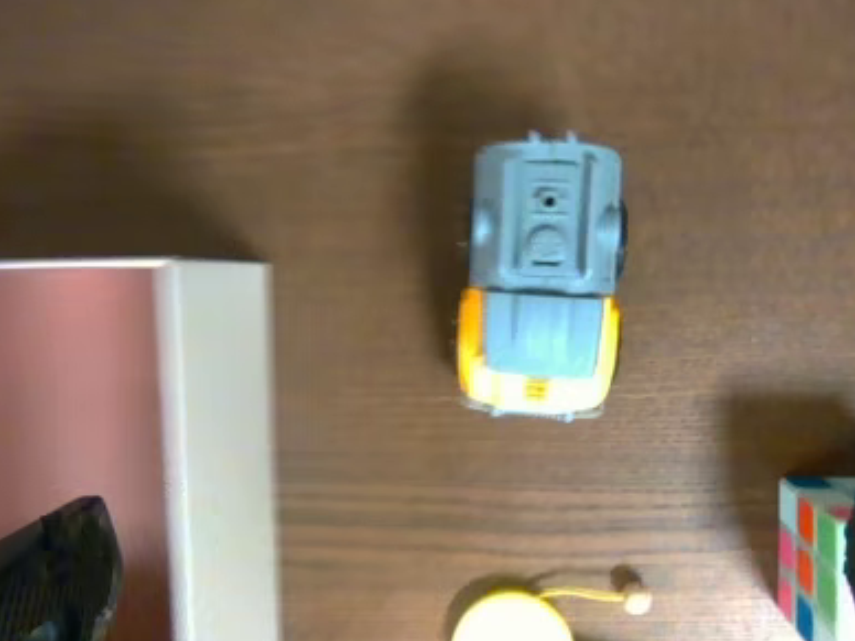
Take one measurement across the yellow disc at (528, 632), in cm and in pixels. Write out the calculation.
Physical span ≈ 4.8 cm
Endpoints: (455, 632), (569, 632)
Span in the image = 569 - 455 = 114 px
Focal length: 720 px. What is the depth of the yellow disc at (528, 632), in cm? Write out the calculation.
Depth = focal length * physical span / span in the image = 720 * 4.8 / 114 = 30.3 cm
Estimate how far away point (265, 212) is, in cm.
30.7
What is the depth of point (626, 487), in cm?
29.9
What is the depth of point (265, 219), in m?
0.31
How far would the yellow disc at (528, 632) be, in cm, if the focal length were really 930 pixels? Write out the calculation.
Depth = focal length * physical span / span in the image = 930 * 4.8 / 114 = 39.2 cm
